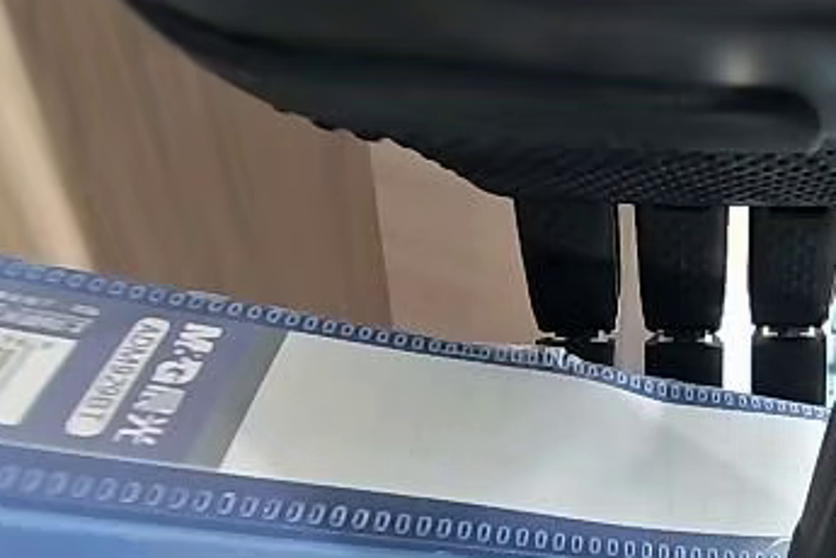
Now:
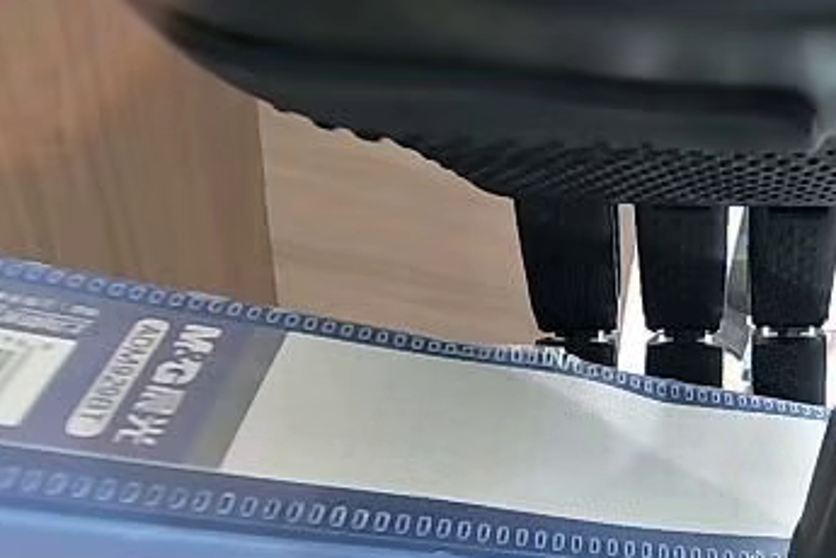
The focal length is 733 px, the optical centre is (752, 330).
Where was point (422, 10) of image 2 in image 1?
on the gripper
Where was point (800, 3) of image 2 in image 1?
on the gripper
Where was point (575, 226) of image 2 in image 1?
on the gripper
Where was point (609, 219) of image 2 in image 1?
on the gripper
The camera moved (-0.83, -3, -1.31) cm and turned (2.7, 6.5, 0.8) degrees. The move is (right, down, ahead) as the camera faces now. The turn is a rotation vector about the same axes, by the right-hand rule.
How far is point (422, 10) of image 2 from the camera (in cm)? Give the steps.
In image 1: it moves with the camera, so can't triangulate
Estimated depth ≈ 5.4 cm
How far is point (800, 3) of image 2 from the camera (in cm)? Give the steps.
In image 1: it moves with the camera, so can't triangulate
Estimated depth ≈ 5.2 cm
